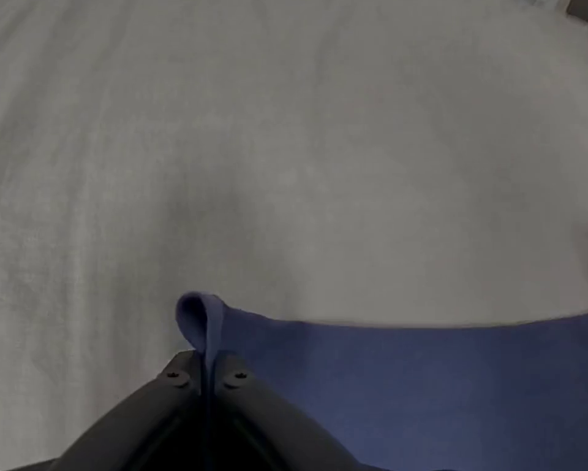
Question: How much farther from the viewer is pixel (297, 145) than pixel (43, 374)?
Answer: around 9.2 centimeters

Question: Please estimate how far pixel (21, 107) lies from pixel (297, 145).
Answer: around 20.9 centimeters

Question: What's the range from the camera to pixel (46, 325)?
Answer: around 13.2 centimeters

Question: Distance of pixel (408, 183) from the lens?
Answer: around 21.7 centimeters

